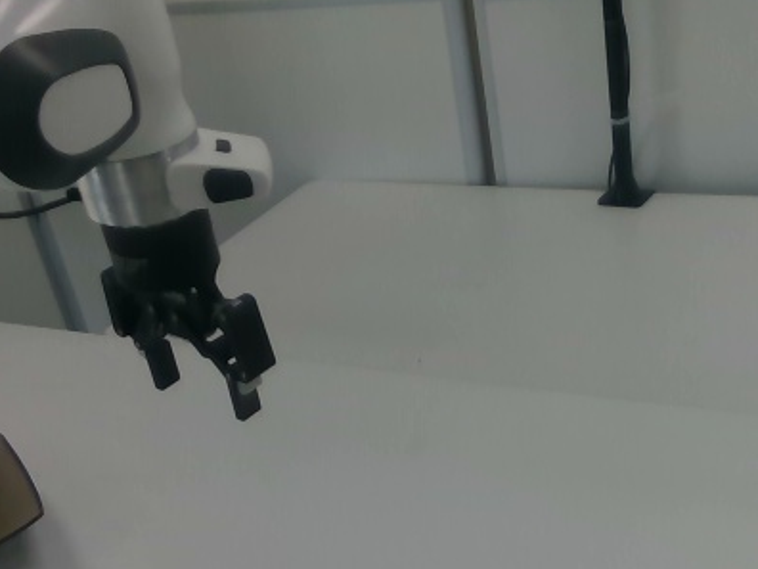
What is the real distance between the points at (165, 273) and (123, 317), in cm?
11.0
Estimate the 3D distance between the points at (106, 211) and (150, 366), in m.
0.170
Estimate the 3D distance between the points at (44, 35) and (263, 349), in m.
0.263
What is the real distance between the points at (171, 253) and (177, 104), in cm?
10.1
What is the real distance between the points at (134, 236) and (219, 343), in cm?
10.1
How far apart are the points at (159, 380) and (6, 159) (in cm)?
28.9
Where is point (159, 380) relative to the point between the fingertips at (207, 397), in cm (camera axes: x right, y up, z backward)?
-4.1, 1.4, -1.2
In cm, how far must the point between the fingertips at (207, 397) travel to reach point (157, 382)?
4.6
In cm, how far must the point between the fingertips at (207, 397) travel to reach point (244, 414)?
5.0
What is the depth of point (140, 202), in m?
0.776
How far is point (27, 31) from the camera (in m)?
0.666
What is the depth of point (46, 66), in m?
0.660
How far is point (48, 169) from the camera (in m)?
0.682
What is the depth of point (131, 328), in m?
0.917
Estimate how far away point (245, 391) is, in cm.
87.2
